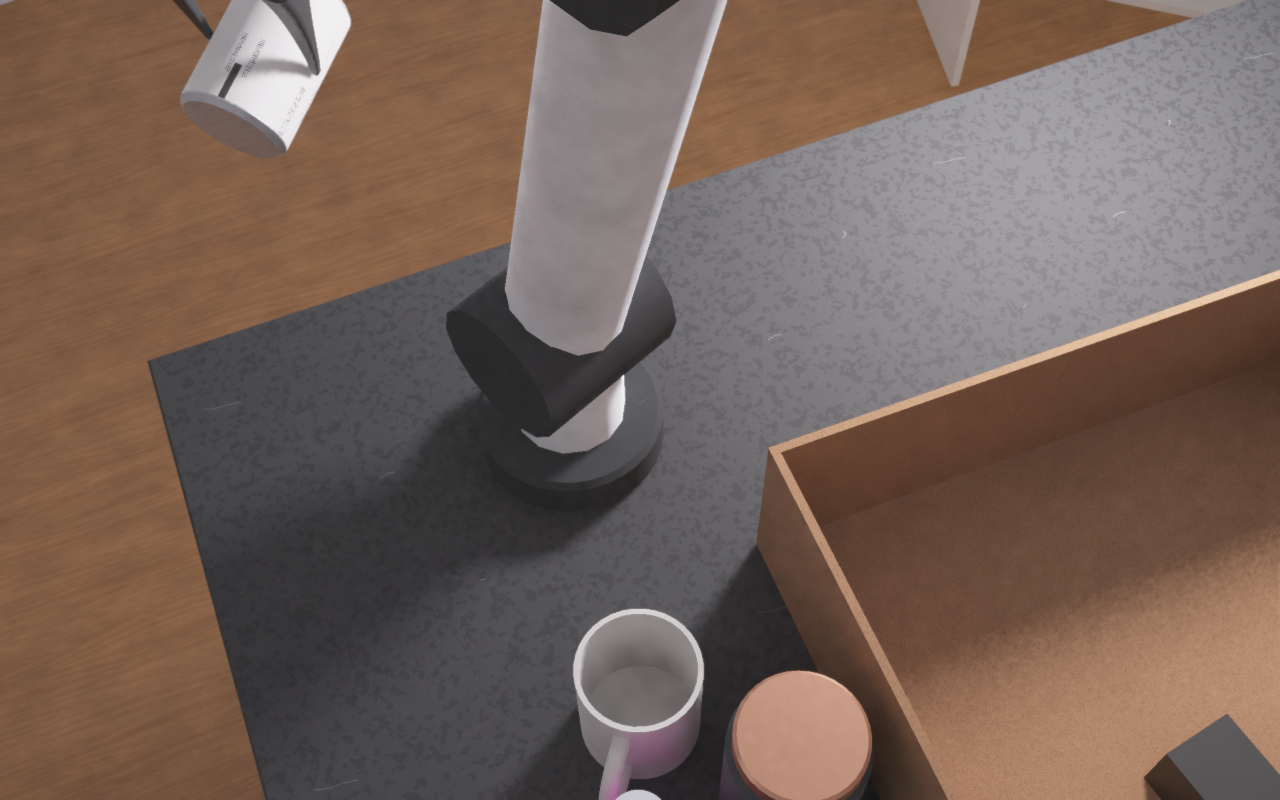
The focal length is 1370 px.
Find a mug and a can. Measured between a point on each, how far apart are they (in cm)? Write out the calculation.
Mug: at (638, 691), depth ≈ 82.1 cm
Can: at (260, 76), depth ≈ 87.5 cm
Offset across the image ≈ 45.1 cm
Depth offset = 87.5 - 82.1 = 5.4 cm
Total distance = sqrt(offset across the image^2 + depth offset^2) = sqrt(45.1^2 + 5.4^2) = 45.4 cm
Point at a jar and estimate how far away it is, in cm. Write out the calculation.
Position in the image: (797, 742)
Edges: (726, 735), (871, 735)
Span in pixels = 871 - 726 = 145 px
True span ≈ 7.3 cm
Distance from the camera = focal length * true span / span in pixels = 1370 * 7.3 / 145 = 69.0 cm
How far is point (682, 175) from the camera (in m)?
2.30
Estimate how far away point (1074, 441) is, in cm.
91.1
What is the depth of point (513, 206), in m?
2.27
